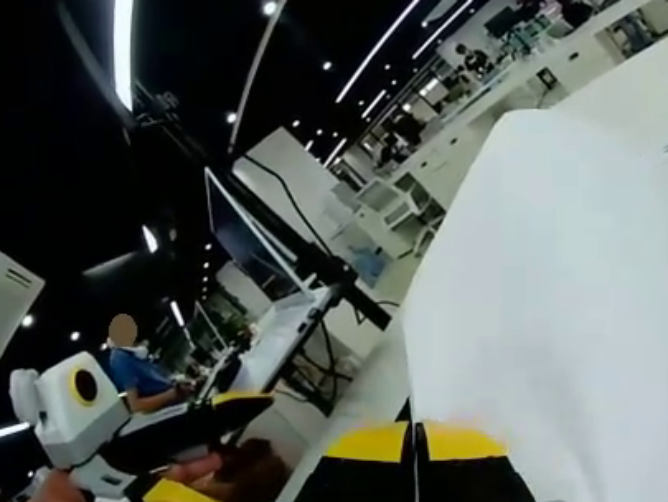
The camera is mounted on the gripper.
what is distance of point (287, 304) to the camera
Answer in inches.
24.8
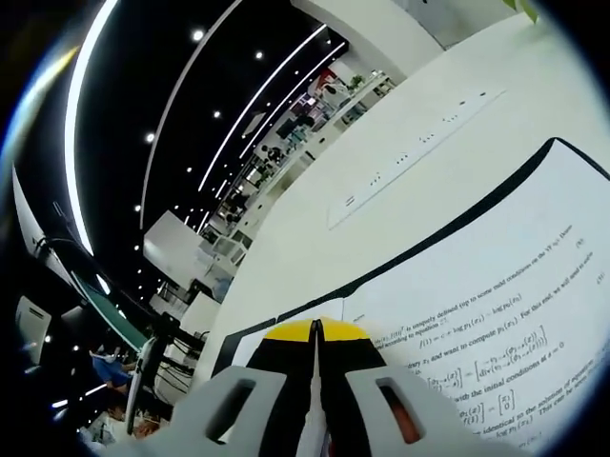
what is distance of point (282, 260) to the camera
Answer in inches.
13.5
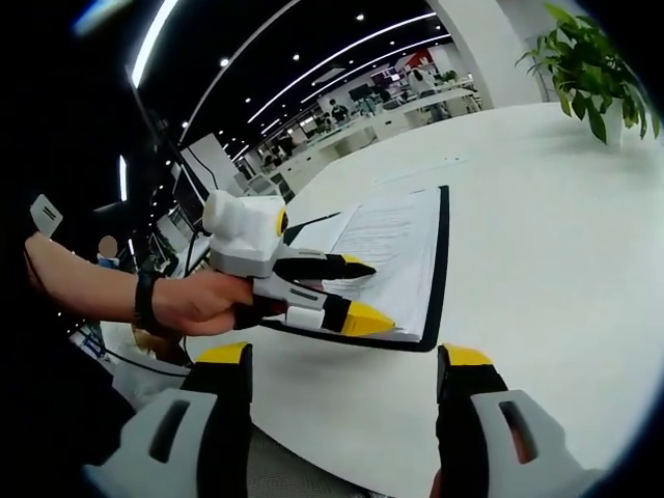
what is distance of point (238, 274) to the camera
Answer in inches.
7.2
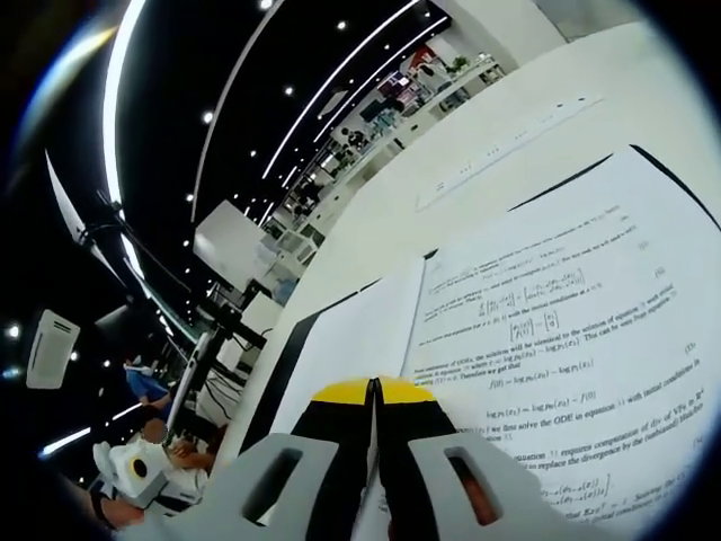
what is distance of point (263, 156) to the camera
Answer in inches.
171.6
